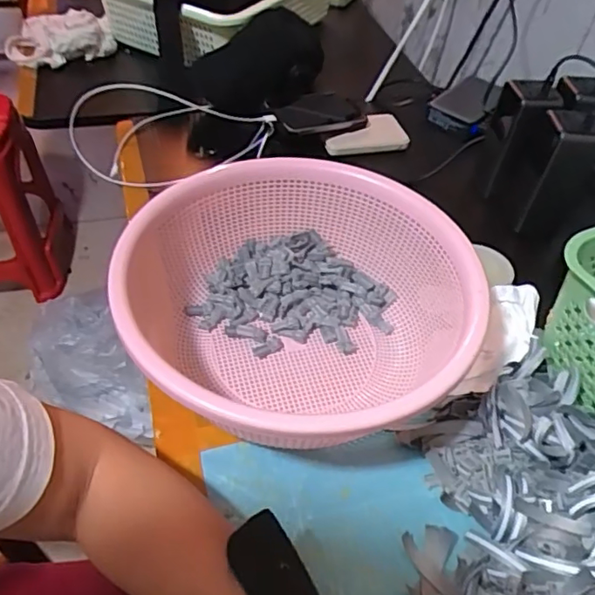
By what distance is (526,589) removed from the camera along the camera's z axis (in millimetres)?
365

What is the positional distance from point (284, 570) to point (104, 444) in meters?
0.137

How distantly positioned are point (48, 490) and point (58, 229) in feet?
4.059

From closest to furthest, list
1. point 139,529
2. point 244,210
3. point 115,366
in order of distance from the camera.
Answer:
point 139,529
point 244,210
point 115,366

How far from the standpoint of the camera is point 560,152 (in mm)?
565

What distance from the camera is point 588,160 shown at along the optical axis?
22.28 inches

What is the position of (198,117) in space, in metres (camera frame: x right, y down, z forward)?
(-0.127, -0.232, 0.726)

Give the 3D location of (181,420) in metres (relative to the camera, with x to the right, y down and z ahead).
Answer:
(-0.090, 0.096, 0.437)

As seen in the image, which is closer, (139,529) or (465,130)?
(139,529)

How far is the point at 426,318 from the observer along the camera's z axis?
52.0cm

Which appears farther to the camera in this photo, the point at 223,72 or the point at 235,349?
the point at 223,72

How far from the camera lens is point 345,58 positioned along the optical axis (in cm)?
94.3

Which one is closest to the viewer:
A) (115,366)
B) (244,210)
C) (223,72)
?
(244,210)

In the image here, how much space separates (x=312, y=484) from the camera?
420 mm

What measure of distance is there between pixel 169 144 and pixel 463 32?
1.870ft

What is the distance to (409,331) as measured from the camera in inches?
20.48

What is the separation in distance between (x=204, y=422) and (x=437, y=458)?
0.184 meters

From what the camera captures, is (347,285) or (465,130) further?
(465,130)

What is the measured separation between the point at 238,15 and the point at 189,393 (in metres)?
0.531

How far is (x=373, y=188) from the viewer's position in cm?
52.8

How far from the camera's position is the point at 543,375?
18.40 inches

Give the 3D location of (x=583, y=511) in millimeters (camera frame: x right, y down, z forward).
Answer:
(198, 149, 392)

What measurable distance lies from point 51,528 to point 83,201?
1.353 m
